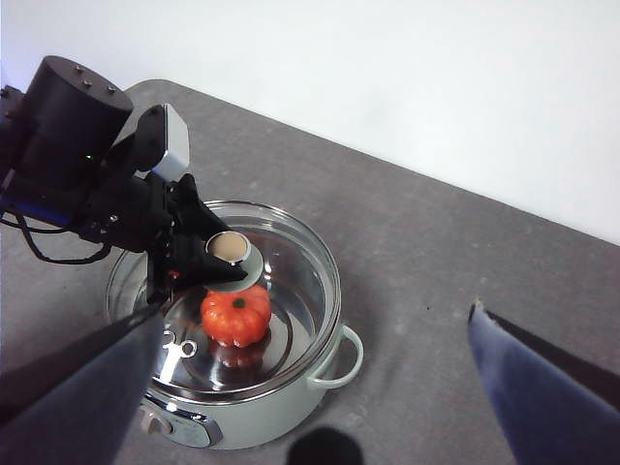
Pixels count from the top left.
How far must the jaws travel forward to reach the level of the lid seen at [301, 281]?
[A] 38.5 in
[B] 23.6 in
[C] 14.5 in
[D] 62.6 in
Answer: C
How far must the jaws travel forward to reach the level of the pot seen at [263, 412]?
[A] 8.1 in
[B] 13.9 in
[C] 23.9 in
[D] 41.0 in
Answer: A
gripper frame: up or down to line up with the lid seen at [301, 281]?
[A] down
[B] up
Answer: A
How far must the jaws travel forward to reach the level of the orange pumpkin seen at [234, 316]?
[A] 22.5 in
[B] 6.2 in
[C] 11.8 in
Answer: C
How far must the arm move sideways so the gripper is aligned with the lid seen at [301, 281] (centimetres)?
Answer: left by 1.9 cm
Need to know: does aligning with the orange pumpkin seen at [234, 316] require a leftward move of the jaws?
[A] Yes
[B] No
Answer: A
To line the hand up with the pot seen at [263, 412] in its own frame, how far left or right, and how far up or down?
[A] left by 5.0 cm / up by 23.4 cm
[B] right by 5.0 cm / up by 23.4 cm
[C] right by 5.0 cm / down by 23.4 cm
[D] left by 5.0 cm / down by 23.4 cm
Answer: D
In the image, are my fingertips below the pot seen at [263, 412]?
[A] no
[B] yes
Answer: A
